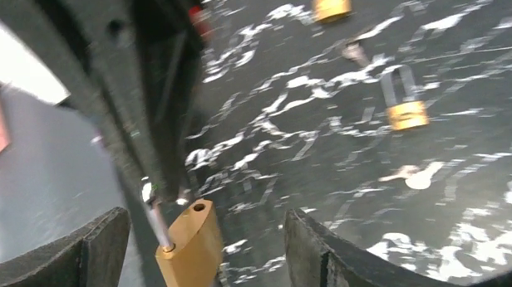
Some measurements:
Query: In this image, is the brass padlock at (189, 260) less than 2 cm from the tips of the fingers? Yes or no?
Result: No
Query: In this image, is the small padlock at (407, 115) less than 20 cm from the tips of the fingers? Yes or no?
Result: No
